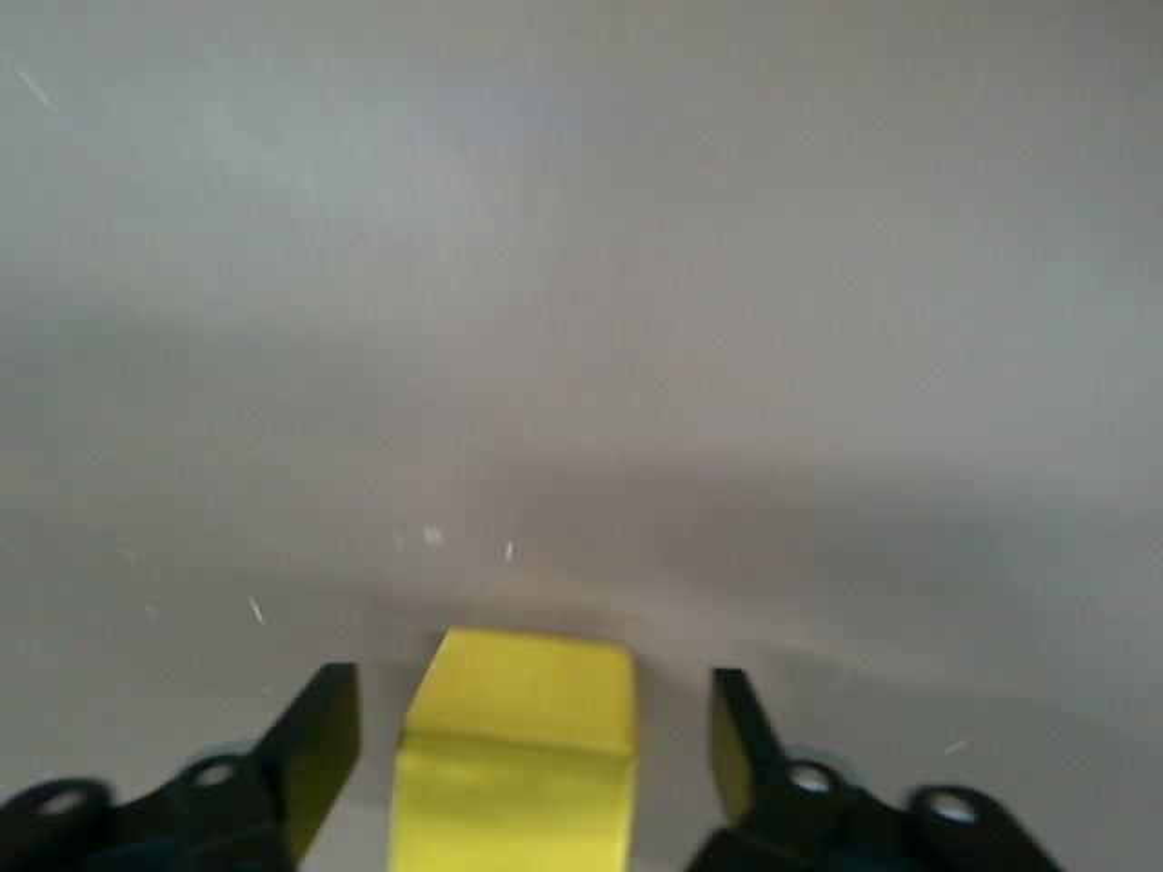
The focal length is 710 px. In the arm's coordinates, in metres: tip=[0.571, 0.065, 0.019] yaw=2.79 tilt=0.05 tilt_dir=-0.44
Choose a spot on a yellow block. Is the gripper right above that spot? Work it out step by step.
Yellow block: pixel (518, 745)
Spot straight below the gripper: (539, 694)
Offset right in the image ≈ -0.002 m
Offset up in the image ≈ 0.002 m
Image right, in the arm's axes = (cos(yaw), sin(yaw)) = (cos(2.79), sin(2.79)) = (-0.939, 0.344)
Image up, in the arm's axes = (-sin(yaw), cos(yaw)) = (-0.344, -0.939)
Move = offset right × image right + offset up × image up = -0.002 × (-0.939, 0.344) + 0.002 × (-0.344, -0.939) = (0.001, -0.003) m
New position = tip + move = (0.571, 0.065) + (0.001, -0.003) = (0.572, 0.062) m
Distance to move = √(0.001² + (-0.003)²) = 0.003 m
Lined up (within 0.02 m)? 0.003 < 0.02, so yes
